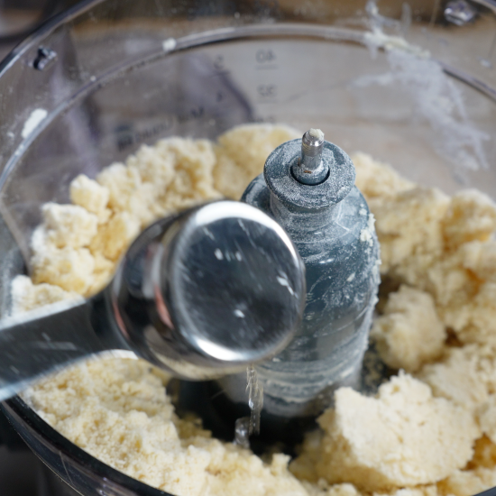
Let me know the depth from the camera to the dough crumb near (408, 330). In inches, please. 12.2 in
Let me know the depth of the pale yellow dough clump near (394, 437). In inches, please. 11.0 in
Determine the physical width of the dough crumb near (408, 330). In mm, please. 27 mm
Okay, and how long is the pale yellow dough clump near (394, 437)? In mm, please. 62 mm
